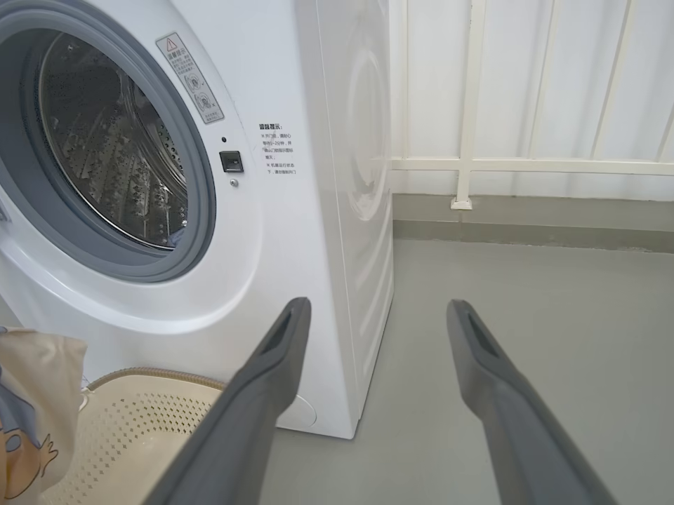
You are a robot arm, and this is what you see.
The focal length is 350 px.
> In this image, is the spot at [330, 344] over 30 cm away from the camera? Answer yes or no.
Yes
